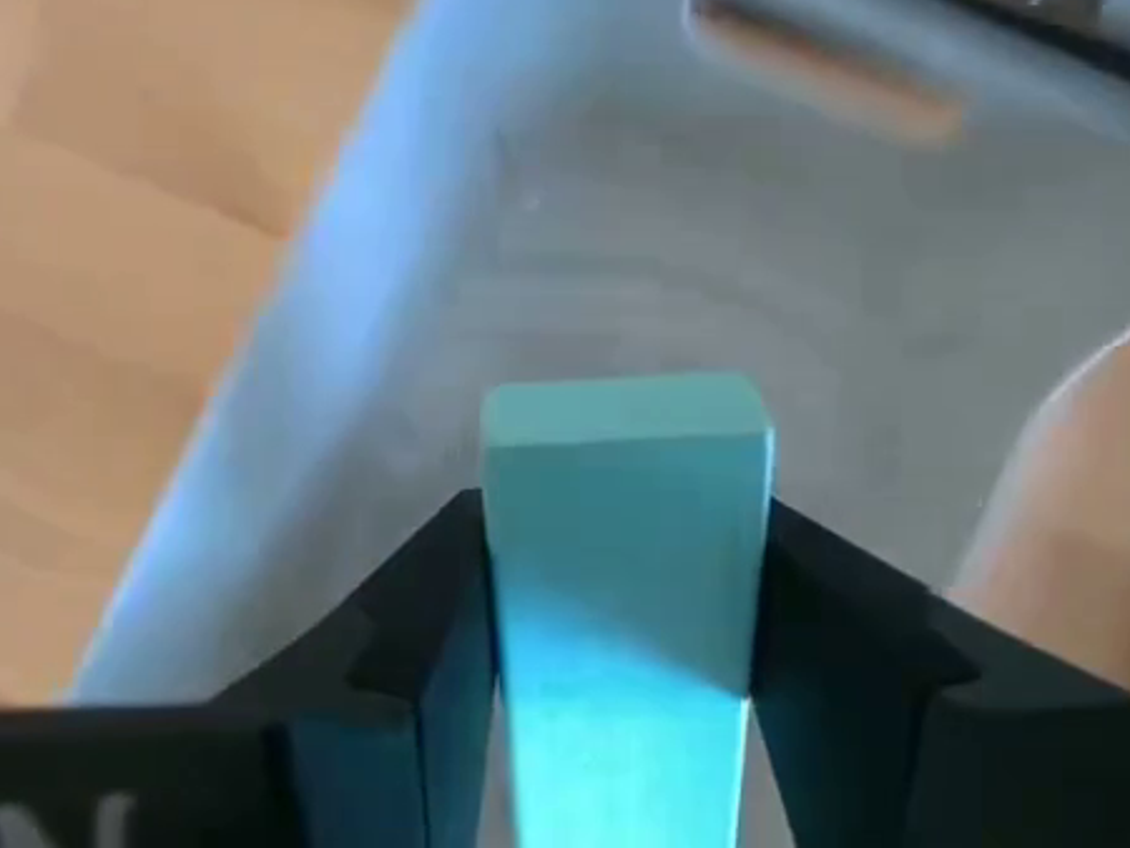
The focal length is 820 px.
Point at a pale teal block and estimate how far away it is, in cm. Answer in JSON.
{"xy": [631, 457], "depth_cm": 7.9}
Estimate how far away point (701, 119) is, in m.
0.193
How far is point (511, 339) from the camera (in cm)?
19.0
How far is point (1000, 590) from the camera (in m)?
0.185
